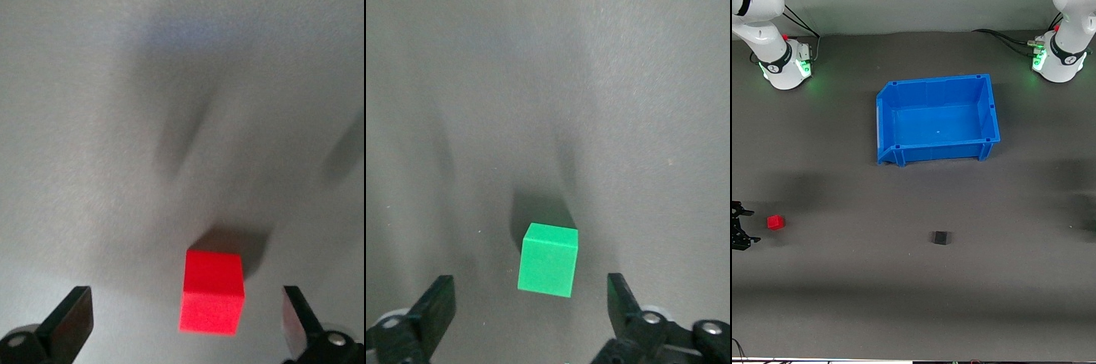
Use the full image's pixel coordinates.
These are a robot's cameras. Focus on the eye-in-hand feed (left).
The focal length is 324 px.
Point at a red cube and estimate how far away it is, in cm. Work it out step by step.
Location: (215, 302)
Opposite edges: (209, 333), (218, 251)
Size in the image = √((218 - 209)² + (333 - 251)²) = 82 px
Actual size ≈ 4.9 cm
Depth = focal length × actual size / size in the image = 324 × 4.9 / 82 = 19.4 cm
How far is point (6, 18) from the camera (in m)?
0.142
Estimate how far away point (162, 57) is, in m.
0.149
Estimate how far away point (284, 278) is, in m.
0.218
